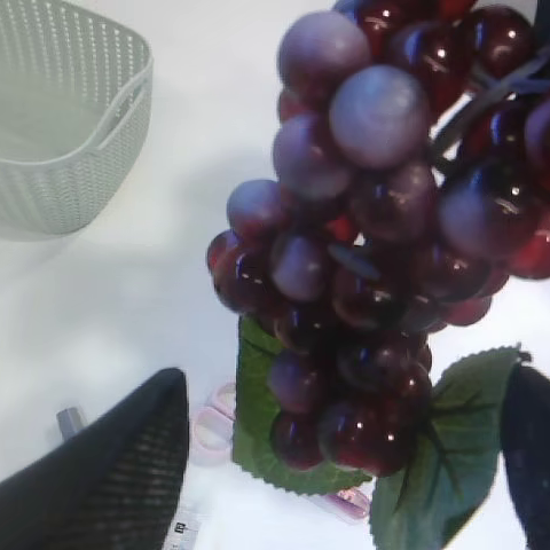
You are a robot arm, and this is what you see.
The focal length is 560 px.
Measured from the fingertips, the green leaf at column 425, row 503 is 2.9 centimeters away.
The separation between the fingertips and the white basket at column 62, row 75 measures 44.7 centimeters.
